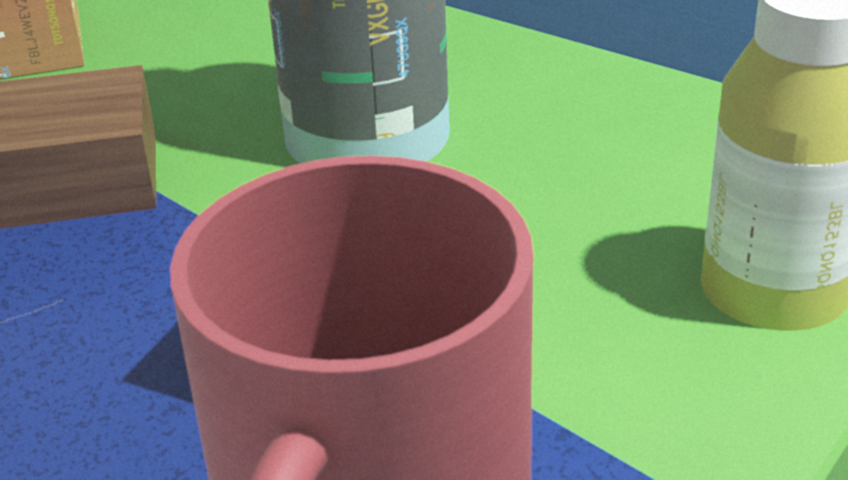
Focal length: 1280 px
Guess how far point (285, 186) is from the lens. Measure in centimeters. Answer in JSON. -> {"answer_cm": 26.5}
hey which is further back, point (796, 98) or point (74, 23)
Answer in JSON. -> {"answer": "point (74, 23)"}
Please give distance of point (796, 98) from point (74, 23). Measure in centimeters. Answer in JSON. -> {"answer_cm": 29.6}
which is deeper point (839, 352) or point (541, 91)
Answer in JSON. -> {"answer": "point (541, 91)"}
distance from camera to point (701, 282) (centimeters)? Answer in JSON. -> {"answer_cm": 38.7}
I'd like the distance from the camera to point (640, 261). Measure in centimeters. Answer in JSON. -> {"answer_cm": 39.7}
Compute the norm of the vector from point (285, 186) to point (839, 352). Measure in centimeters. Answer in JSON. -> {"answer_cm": 17.8}
